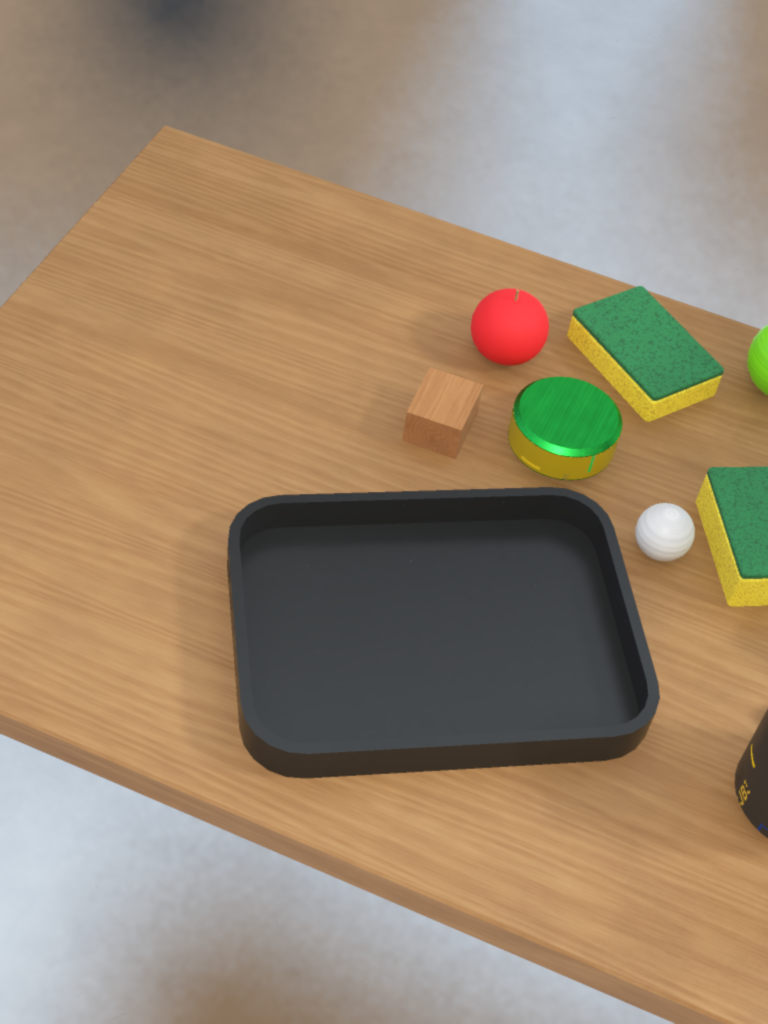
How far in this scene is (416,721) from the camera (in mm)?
1008

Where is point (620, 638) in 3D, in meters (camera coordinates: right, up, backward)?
(0.166, -0.089, -1.068)

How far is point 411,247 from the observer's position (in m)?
1.33

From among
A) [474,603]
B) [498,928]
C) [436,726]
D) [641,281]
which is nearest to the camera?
[498,928]

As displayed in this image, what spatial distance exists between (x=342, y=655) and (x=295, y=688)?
42mm

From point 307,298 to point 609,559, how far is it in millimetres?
359

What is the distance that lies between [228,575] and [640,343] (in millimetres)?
401

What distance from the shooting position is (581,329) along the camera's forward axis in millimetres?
1247

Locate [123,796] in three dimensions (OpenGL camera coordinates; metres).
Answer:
(-0.301, -0.329, -1.754)

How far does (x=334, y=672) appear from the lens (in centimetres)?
102.7

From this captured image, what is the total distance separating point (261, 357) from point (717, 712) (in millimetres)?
455

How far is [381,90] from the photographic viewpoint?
270.9cm

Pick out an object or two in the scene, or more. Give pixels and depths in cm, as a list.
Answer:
- sponge (644,353): 122.3 cm
- tray (434,632): 105.7 cm

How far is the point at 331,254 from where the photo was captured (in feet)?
4.29

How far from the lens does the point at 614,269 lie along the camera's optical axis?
245.4 centimetres

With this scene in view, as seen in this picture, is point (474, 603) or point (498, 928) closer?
point (498, 928)

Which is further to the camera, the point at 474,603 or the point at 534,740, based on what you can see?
the point at 474,603

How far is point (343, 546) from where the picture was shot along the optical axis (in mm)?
1098
